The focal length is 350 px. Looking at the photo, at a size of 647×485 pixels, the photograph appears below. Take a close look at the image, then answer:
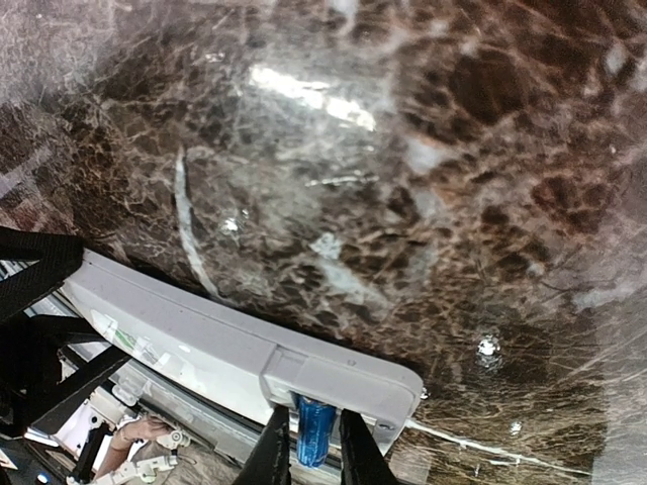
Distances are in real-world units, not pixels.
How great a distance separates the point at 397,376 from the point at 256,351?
0.033 metres

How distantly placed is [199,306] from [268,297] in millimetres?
20

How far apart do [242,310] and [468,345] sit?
58 millimetres

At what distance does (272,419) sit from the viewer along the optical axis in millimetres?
82

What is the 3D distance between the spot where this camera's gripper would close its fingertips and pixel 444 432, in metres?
0.046

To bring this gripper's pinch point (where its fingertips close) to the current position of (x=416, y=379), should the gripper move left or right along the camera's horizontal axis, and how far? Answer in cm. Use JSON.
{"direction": "right", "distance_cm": 2.3}

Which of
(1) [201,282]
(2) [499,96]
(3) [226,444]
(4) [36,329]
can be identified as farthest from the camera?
(3) [226,444]

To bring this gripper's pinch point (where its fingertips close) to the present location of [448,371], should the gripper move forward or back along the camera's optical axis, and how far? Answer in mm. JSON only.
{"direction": "back", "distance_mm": 22}

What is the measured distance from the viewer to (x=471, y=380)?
0.071 meters

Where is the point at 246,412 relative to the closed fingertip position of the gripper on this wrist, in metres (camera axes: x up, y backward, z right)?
(-0.005, -0.012, -0.023)

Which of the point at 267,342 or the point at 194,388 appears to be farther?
the point at 194,388

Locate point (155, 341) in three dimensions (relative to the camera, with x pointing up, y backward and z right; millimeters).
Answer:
(-29, -91, -46)

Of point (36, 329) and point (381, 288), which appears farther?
point (36, 329)

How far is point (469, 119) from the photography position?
3.5cm

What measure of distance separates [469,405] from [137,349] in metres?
0.109

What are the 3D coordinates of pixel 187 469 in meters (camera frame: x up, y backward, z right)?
(-0.627, -0.775, -0.350)

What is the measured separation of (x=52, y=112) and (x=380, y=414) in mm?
107

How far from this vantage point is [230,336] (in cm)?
8.1

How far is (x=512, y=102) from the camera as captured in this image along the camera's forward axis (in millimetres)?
31

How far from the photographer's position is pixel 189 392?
8.80 inches

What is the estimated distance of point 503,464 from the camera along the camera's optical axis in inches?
4.19

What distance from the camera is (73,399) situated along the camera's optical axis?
0.417 ft

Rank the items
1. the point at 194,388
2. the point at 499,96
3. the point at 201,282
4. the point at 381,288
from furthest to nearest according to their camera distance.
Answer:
1. the point at 194,388
2. the point at 201,282
3. the point at 381,288
4. the point at 499,96

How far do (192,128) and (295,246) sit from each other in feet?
0.090

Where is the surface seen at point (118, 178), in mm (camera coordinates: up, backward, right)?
(15, -72, -46)

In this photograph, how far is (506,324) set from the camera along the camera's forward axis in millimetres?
54

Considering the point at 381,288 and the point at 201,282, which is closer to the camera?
the point at 381,288
